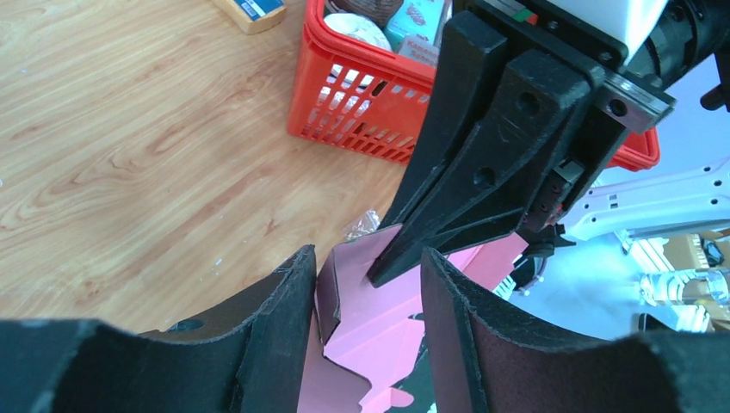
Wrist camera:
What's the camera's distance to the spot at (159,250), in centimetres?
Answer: 41.0cm or so.
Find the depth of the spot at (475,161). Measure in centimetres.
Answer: Depth: 13.8cm.
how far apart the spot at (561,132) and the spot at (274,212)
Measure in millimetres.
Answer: I'd say 403mm.
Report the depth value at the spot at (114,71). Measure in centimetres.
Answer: Maybe 43.3cm.
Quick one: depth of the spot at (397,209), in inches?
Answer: Roughly 6.5in from the viewpoint.
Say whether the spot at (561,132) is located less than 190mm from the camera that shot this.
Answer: Yes
